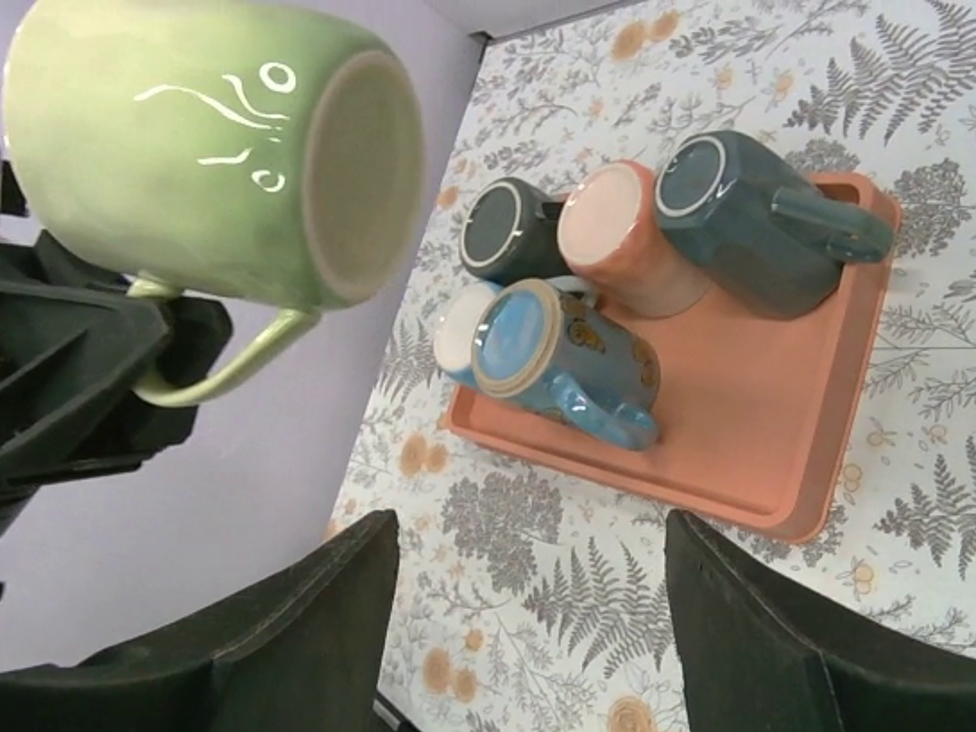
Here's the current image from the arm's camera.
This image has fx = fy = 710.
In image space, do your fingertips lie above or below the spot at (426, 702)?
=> above
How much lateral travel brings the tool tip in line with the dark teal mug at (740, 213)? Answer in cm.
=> 11.0 centimetres right
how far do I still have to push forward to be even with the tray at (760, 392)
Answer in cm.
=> 23.7 centimetres
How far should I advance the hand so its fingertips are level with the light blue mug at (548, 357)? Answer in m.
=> 0.241 metres
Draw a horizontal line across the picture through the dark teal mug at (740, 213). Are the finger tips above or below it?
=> below
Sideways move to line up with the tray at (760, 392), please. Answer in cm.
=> 14.7 centimetres right
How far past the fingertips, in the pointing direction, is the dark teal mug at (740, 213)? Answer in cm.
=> 25.3 centimetres
